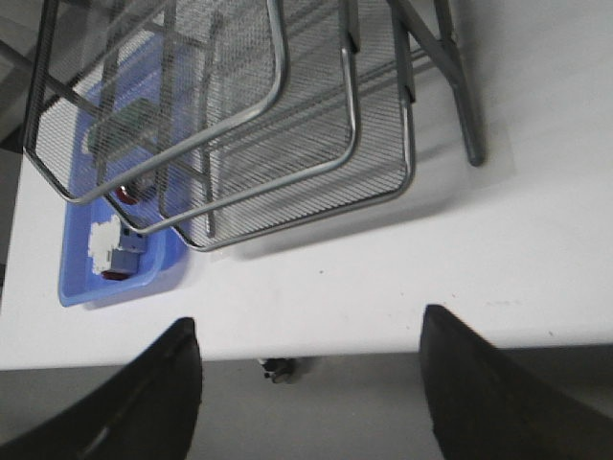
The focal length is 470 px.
tool tip to the rack near (288, 144)	295 mm
